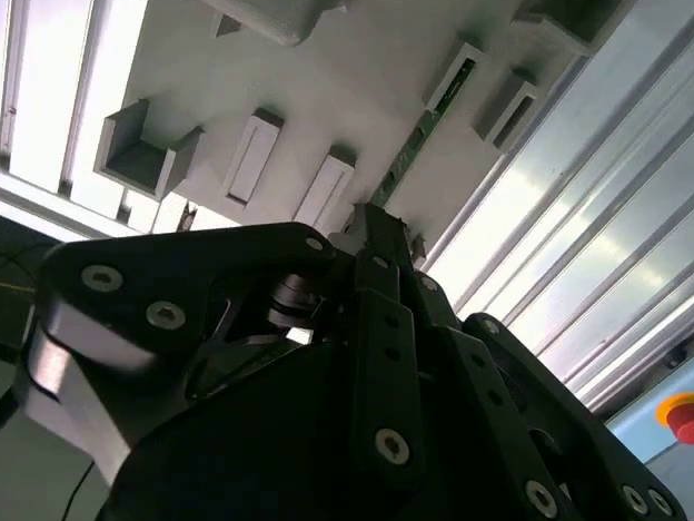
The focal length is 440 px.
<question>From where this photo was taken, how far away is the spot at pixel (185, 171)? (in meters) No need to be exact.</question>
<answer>0.26 meters</answer>
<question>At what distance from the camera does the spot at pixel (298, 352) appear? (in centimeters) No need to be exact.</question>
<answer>9 centimeters</answer>
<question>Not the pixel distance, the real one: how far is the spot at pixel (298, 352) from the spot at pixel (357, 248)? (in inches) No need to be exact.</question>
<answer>2 inches</answer>
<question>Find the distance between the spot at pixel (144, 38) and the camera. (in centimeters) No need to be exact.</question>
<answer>23 centimeters</answer>
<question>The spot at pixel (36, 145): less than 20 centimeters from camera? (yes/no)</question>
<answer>No</answer>
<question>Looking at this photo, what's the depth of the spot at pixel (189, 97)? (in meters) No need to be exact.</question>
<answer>0.25 meters</answer>
